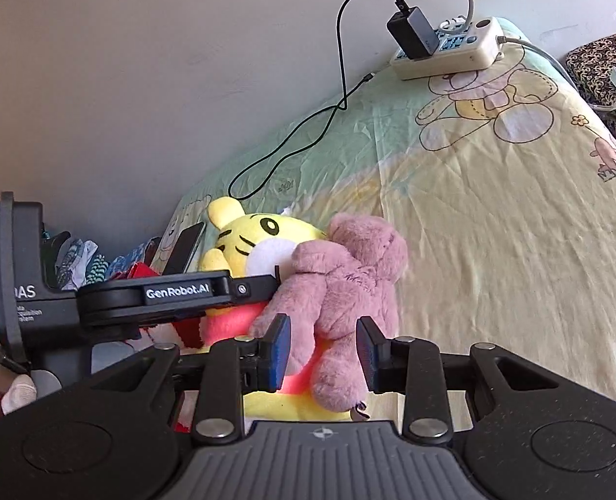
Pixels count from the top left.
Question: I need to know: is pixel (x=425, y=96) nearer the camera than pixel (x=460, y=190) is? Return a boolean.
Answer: False

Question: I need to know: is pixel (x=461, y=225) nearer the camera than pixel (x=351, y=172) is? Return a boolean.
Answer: True

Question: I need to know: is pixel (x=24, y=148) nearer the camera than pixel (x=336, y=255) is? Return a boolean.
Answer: False

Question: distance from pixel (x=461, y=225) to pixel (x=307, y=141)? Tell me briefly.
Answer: It's about 34.6 centimetres.

